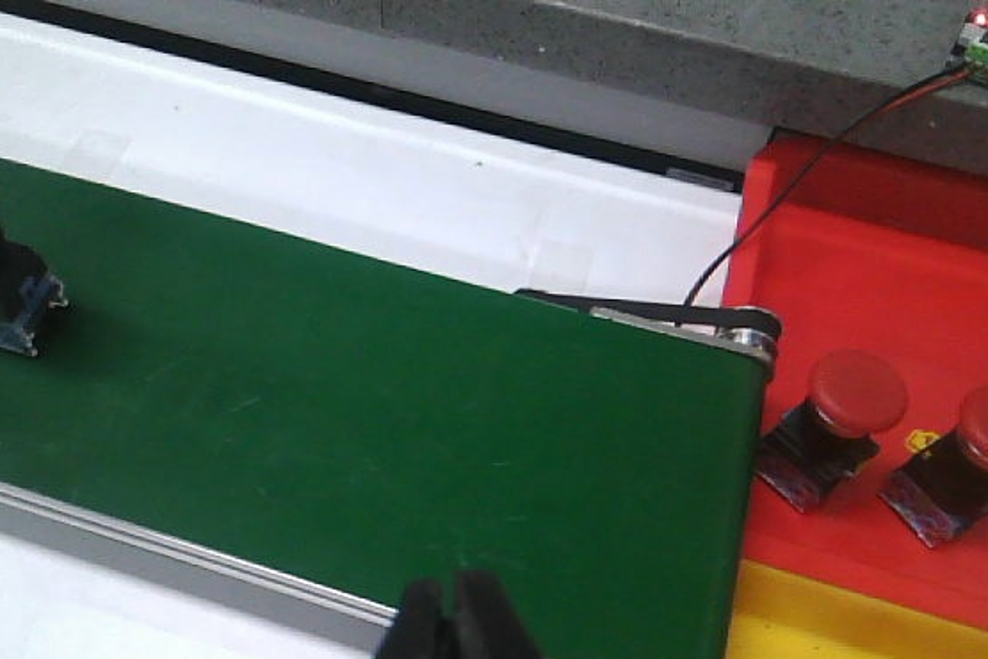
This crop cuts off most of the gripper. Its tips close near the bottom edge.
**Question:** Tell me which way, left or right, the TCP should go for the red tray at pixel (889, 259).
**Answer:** To center on the red tray at pixel (889, 259), the arm must translate right.

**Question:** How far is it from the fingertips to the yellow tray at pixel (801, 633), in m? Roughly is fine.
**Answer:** Right now, the yellow tray at pixel (801, 633) is 0.30 m from the gripper tips.

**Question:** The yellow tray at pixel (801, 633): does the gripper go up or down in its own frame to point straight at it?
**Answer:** In the tool frame, pointing straight at the yellow tray at pixel (801, 633) requires the gripper to move down.

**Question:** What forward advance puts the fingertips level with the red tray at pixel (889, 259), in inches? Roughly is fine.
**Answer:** Along where the gripper points, the separation between its tips and the red tray at pixel (889, 259) is 15 in.

